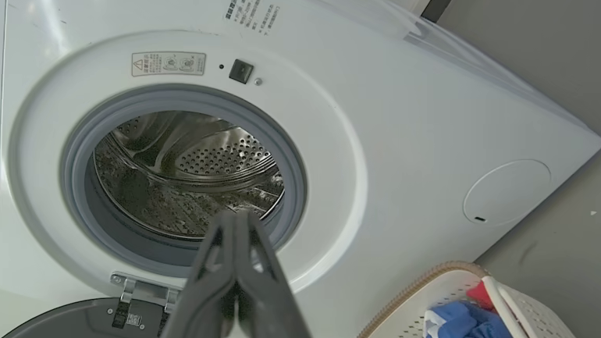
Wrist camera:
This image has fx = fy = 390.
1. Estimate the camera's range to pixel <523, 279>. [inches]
It's about 23.8 in away.
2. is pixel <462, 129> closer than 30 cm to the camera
nope
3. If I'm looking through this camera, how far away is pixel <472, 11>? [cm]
About 92.7 cm from the camera.
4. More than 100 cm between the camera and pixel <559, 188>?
nope
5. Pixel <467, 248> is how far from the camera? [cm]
It's about 63.0 cm away.
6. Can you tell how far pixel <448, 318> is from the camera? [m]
I'd estimate 0.537 m.
